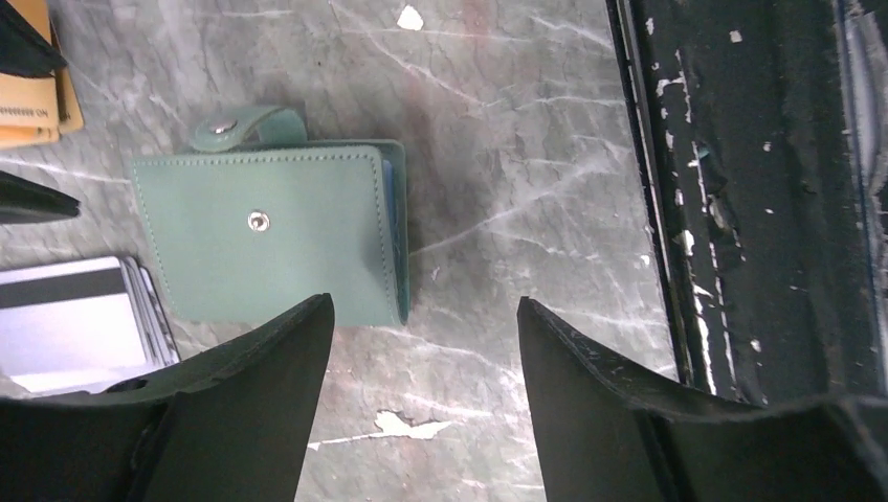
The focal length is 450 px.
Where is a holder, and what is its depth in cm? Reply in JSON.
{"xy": [272, 235], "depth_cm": 18.1}
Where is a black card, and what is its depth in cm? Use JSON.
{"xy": [65, 289], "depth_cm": 21.6}
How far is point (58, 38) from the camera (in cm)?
20.1
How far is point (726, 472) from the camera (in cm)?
4.6
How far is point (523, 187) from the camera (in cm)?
18.3
